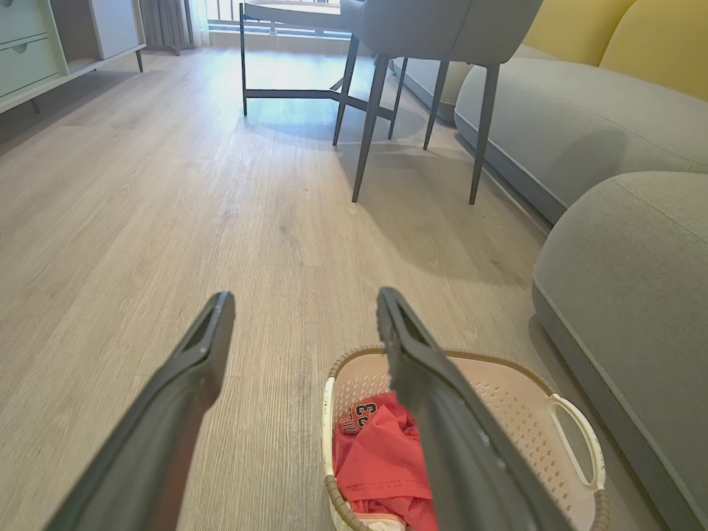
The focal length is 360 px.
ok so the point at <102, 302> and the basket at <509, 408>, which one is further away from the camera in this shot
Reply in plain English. Of the point at <102, 302> and the basket at <509, 408>, the one with the larger depth is the point at <102, 302>.
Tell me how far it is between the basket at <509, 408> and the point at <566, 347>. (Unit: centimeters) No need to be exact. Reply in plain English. From the basket at <509, 408> to the point at <566, 347> it is 19 cm.
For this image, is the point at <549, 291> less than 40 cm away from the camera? No
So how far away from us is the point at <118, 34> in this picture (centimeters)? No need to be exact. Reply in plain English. From the viewpoint of this photo, the point at <118, 34> is 175 cm away.
